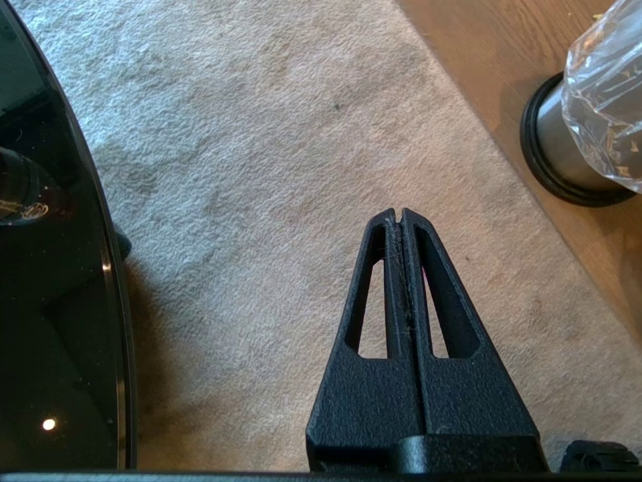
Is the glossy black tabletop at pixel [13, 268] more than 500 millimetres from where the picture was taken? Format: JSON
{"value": false}
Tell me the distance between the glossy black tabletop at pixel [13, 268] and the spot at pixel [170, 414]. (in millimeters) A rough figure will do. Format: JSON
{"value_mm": 493}
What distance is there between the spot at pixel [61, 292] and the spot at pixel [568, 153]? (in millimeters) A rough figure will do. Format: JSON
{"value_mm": 649}
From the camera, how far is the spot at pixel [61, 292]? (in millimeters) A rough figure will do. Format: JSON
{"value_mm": 242}
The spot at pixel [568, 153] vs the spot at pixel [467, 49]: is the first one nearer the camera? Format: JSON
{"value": true}
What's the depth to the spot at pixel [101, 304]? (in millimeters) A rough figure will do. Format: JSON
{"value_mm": 241}
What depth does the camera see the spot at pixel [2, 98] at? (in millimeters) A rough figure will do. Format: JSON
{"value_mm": 269}
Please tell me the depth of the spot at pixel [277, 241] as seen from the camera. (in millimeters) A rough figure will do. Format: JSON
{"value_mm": 697}
